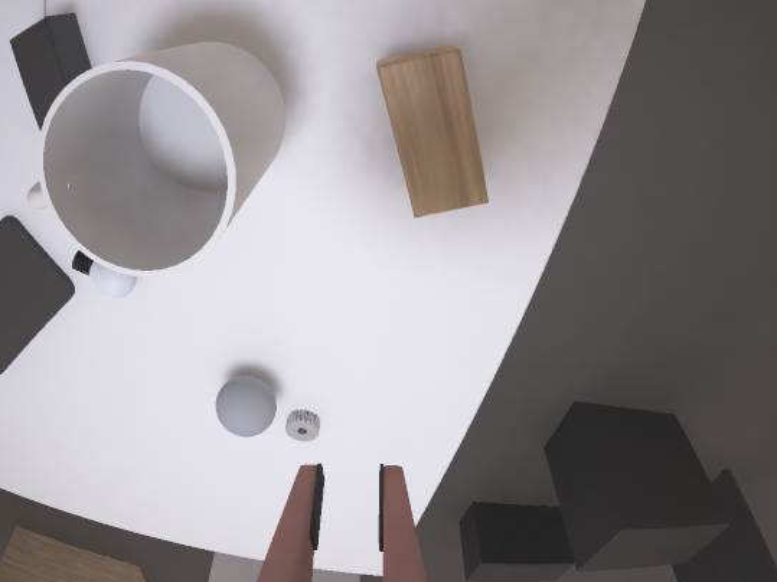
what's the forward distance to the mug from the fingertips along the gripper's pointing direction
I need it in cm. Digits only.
17.4
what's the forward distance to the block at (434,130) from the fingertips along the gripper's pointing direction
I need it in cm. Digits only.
14.5
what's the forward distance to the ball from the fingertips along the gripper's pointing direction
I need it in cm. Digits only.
13.9
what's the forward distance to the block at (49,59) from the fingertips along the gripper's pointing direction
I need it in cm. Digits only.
14.9
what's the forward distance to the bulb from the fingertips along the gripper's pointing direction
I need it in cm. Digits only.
15.1
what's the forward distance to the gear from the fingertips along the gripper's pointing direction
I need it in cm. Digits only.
16.4
